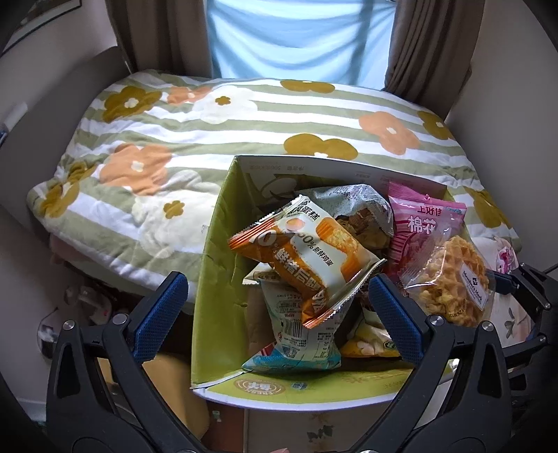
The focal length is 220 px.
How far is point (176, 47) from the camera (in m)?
0.850
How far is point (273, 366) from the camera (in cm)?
18.8
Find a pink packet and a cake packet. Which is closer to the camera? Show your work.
Pink packet: at (417, 213), depth ≈ 22.4 cm
Cake packet: at (307, 247), depth ≈ 16.8 cm
Comparison: 16.8 < 22.4
Answer: cake packet
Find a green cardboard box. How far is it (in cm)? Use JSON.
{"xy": [258, 184], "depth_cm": 29.0}
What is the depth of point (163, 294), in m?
0.084
